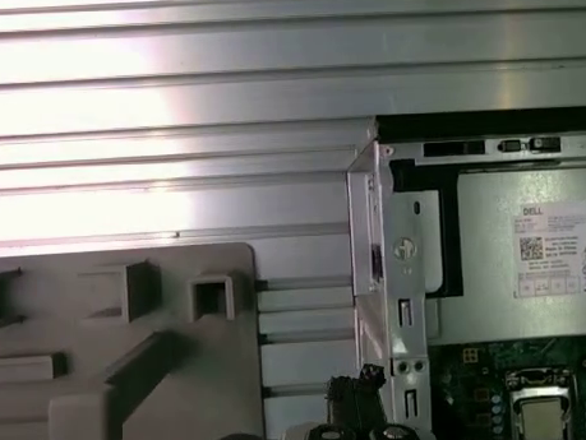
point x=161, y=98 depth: 15.1 inches
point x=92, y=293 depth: 14.9 inches
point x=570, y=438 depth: 14.1 inches
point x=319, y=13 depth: 15.0 inches
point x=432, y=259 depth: 8.3 inches
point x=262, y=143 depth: 15.0 inches
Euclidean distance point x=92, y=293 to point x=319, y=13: 10.6 inches
